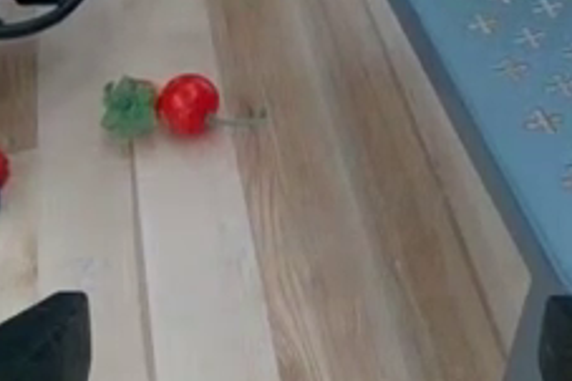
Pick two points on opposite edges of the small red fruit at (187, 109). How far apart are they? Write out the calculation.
True size ≈ 2.6 cm
Opposite edges: (187, 74), (187, 137)
Size in the image = 137 - 74 = 63 px
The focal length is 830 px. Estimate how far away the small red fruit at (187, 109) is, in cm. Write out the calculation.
Depth = focal length · true size / size in the image = 830 · 2.6 / 63 = 34.3 cm
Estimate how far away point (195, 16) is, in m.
0.403
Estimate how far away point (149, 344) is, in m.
0.296
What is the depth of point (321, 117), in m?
0.351
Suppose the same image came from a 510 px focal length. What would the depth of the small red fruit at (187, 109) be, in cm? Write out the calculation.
Depth = focal length · true size / size in the image = 510 · 2.6 / 63 = 21.0 cm
